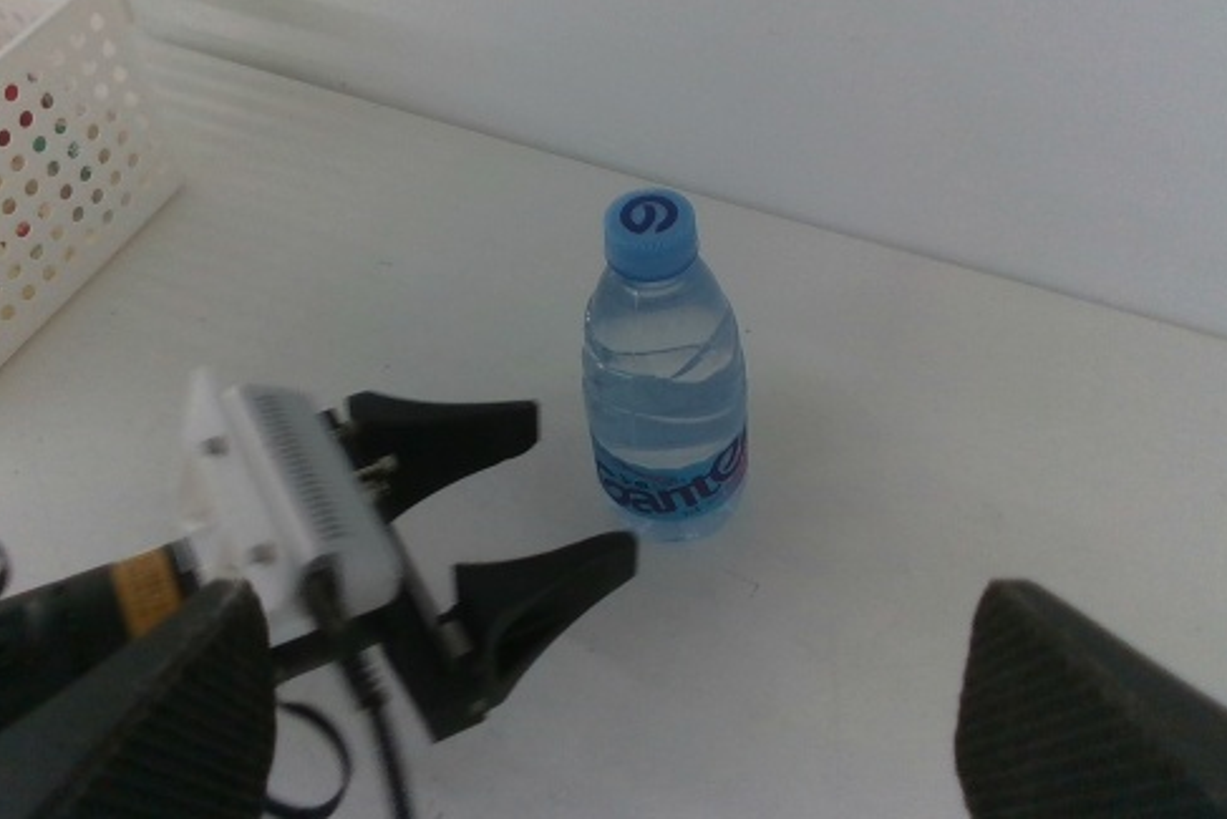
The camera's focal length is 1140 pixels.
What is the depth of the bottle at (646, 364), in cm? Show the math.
Actual size ≈ 5.9 cm
Edge pixels: (583, 364), (744, 364)
Apparent size = 744 - 583 = 161 px
Depth = focal length * actual size / apparent size = 1140 * 5.9 / 161 = 41.8 cm
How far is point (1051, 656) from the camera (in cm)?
9.9
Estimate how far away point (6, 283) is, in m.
0.57
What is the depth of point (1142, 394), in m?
0.51
